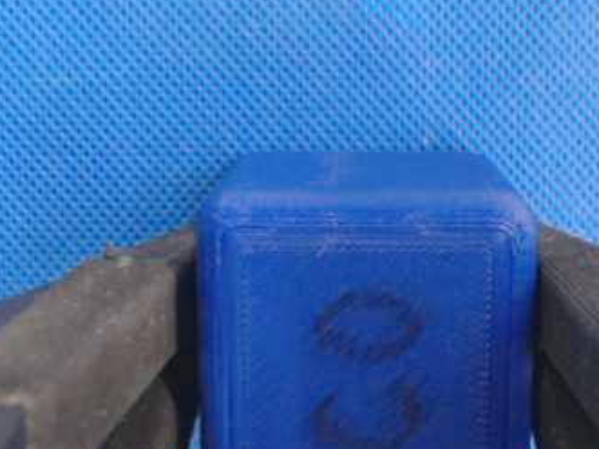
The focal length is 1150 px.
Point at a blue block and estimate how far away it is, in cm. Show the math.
Position in the image: (370, 277)
Opposite edges: (201, 340), (527, 340)
Span in pixels = 527 - 201 = 326 px
Actual span ≈ 3.8 cm
Depth = focal length · actual span / span in pixels = 1150 · 3.8 / 326 = 13.4 cm
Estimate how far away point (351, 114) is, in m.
0.17
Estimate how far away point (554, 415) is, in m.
0.14
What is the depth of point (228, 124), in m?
0.17
